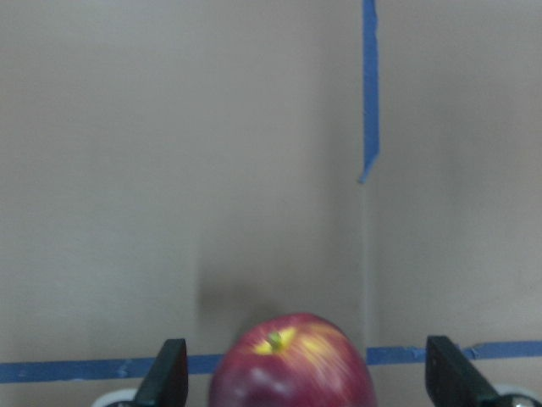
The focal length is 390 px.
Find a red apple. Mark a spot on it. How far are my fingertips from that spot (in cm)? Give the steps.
Where the fingertips would meet: at (303, 346), depth: about 16.0 cm
Red apple: at (294, 360), depth: about 16.6 cm
Forward = object depth - fingertip depth = 16.6 - 16.0 = 0.6 cm
Right of the fingertips: about -0.4 cm
Down from the fingertips: about 0.8 cm
Total distance = sqrt(forward^2 + right^2 + down^2) = sqrt(0.6^2 + (-0.4)^2 + 0.8^2) = 1.1 cm
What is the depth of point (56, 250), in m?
0.20
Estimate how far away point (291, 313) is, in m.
0.21
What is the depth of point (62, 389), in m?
0.20
